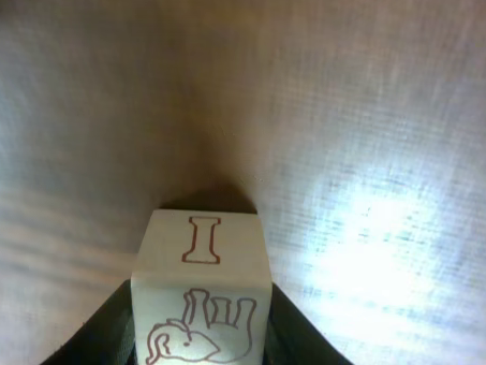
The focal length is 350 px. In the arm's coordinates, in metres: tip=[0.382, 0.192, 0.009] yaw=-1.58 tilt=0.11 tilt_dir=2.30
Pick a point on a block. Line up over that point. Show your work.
Block: at (202, 278)
Spot straight below the gripper: (196, 298)
Offset right in the image ≈ 0.003 m
Offset up in the image ≈ 0.019 m
Image right, in the arm's axes = (cos(yaw), sin(yaw)) = (cos(-1.58), sin(-1.58)) = (-0.009, -1.000)
Image up, in the arm's axes = (-sin(yaw), cos(yaw)) = (1.000, -0.009)
Move = offset right * image right + offset up * image up = 0.003 * (-0.009, -1.000) + 0.019 * (1.000, -0.009) = (0.019, -0.003) m
Goal = tip + move = (0.382, 0.192) + (0.019, -0.003) = (0.401, 0.189) m
Distance to move = sqrt(0.019^2 + (-0.003)^2) = 0.019 m
Lined up before moving (within 0.02 m)? 0.019 < 0.02, so yes
